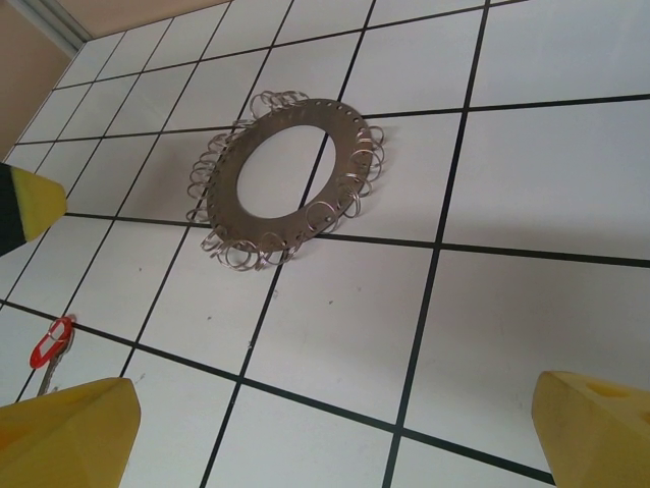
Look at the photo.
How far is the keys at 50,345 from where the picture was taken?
about 326 mm
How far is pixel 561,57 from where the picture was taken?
about 253 mm
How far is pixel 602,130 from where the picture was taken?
about 220 mm
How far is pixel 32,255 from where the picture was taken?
about 407 mm
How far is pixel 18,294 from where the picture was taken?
about 383 mm
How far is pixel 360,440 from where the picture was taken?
about 198 mm
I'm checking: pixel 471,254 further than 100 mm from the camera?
yes
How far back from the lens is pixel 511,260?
about 208 mm
